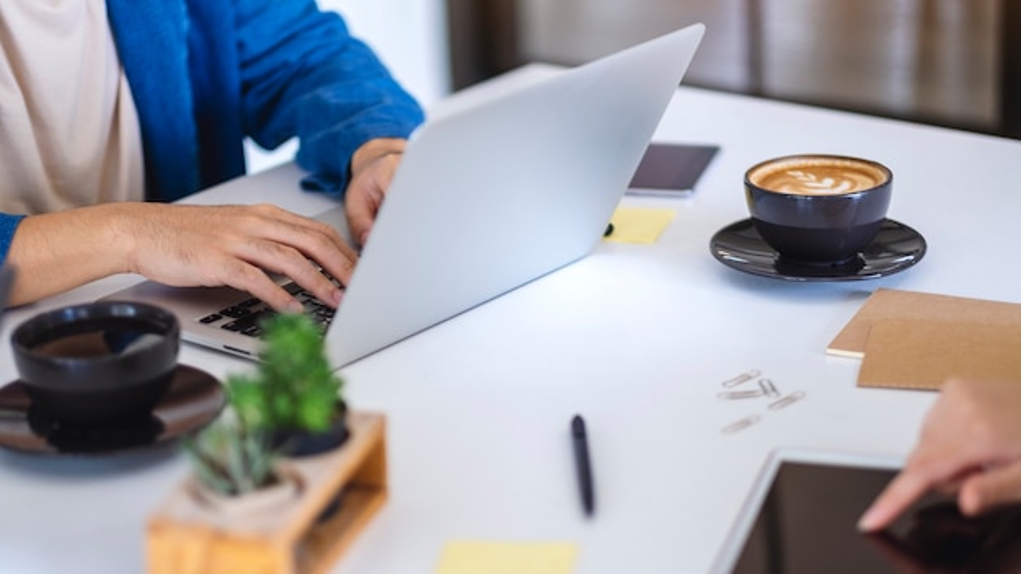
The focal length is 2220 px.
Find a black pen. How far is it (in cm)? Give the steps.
Position in the image: (583, 463)
Endpoints: (576, 415), (589, 514)
Span in the image = sqrt((589 - 576)^2 + (514 - 415)^2) = 100 px
Actual span ≈ 5.9 cm
Distance = focal length * actual span / span in the image = 2220 * 5.9 / 100 = 131.0 cm
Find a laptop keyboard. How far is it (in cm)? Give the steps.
Position in the image: (263, 312)
Endpoints: (199, 322), (331, 307)
Span in the image = sqrt((331 - 199)^2 + (322 - 307)^2) = 133 px
Actual span ≈ 9.2 cm
Distance = focal length * actual span / span in the image = 2220 * 9.2 / 133 = 153.6 cm
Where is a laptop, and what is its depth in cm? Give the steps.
Position in the image: (481, 201)
Endpoints: (232, 353), (702, 35)
Span in the image = sqrt((702 - 232)^2 + (353 - 35)^2) = 567 px
Actual span ≈ 38.0 cm
Distance = focal length * actual span / span in the image = 2220 * 38.0 / 567 = 148.8 cm
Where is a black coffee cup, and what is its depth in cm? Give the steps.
Position in the image: (98, 361)
Endpoints: (18, 370), (176, 353)
Span in the image = sqrt((176 - 18)^2 + (370 - 353)^2) = 159 px
Actual span ≈ 9.4 cm
Distance = focal length * actual span / span in the image = 2220 * 9.4 / 159 = 131.2 cm
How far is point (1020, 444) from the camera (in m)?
1.255
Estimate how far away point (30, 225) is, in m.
1.579
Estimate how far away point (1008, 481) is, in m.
1.237
